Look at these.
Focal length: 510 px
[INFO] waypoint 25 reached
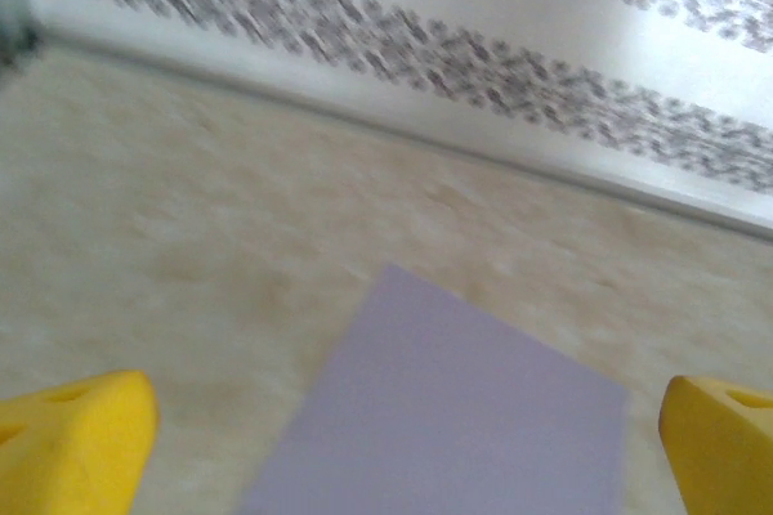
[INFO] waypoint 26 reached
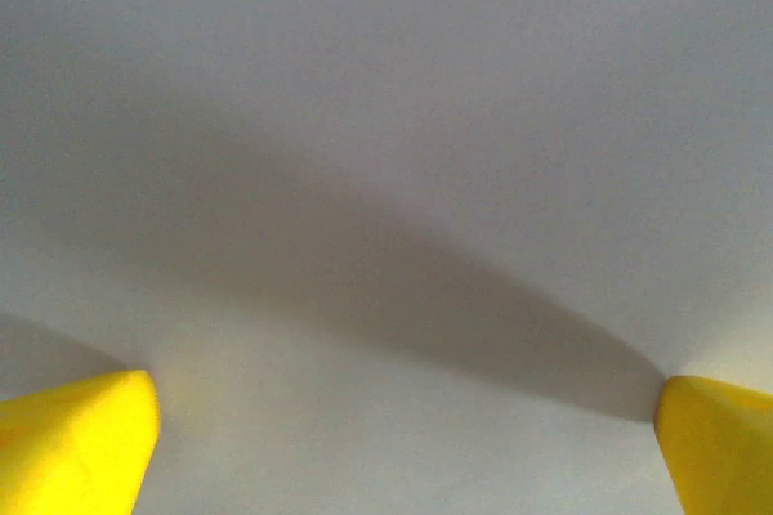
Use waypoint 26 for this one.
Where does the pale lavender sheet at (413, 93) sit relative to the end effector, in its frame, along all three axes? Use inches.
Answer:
right: 0.0 inches, then up: 2.2 inches, then forward: 0.2 inches
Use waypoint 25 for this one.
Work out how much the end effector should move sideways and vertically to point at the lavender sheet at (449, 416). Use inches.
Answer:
right: 1.0 inches, then down: 6.9 inches
